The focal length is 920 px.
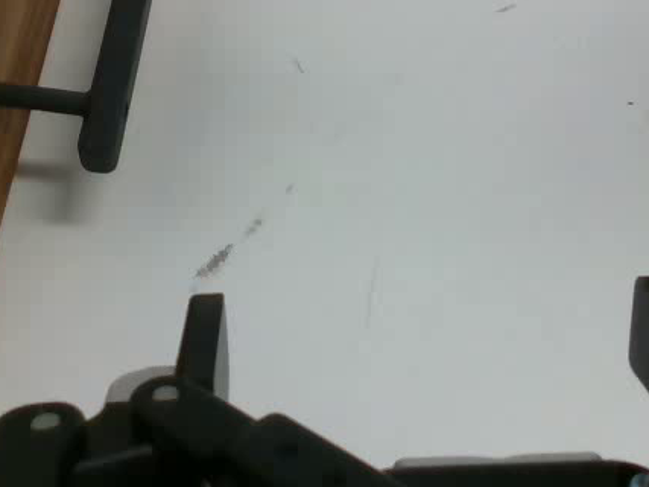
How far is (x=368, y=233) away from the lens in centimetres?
41.5

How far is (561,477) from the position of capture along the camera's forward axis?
11.8cm

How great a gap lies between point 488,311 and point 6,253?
0.212m

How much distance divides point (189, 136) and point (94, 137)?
83 mm

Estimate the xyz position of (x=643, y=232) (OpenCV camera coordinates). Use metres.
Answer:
(0.142, -0.005, 0.423)

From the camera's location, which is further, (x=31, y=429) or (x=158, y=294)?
(x=158, y=294)

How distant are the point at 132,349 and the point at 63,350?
29mm

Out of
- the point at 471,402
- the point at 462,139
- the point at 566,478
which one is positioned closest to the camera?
the point at 566,478

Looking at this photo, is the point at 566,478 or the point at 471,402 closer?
the point at 566,478

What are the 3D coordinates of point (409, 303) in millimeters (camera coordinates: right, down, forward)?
(37, 26, 401)

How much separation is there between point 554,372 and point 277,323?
0.382 ft

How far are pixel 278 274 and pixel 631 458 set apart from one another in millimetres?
160

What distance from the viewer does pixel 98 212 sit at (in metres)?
0.413

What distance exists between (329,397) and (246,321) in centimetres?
4.8

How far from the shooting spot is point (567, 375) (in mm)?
391

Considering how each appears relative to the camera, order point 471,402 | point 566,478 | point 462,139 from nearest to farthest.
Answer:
point 566,478
point 471,402
point 462,139

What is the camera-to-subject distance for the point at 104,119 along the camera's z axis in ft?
1.177

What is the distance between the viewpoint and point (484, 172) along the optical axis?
1.422 feet

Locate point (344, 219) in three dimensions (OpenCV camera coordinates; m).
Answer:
(0.009, -0.011, 0.418)

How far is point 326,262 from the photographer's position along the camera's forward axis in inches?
16.05

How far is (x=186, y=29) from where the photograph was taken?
463mm

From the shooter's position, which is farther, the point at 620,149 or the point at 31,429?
the point at 620,149

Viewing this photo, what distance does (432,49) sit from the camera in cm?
46.5
